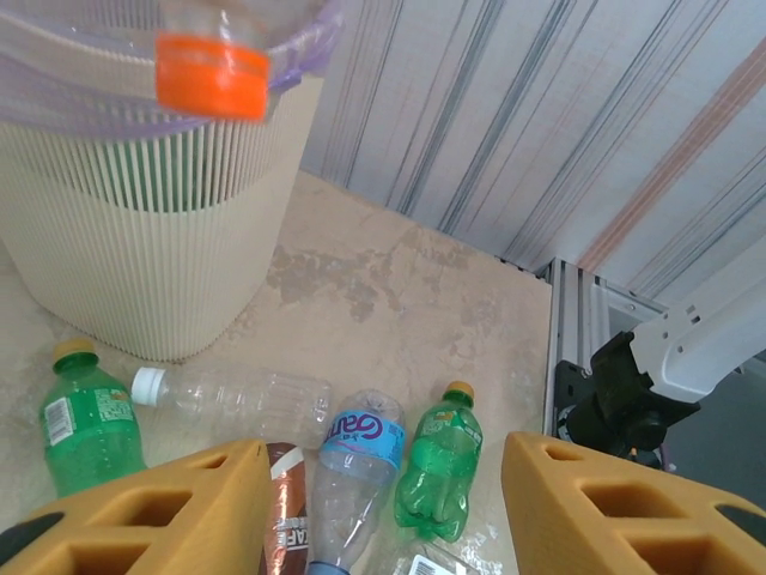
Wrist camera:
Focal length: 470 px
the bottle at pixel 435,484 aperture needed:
0.06 m.
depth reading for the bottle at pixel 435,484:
0.38 m.
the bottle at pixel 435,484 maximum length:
0.16 m.
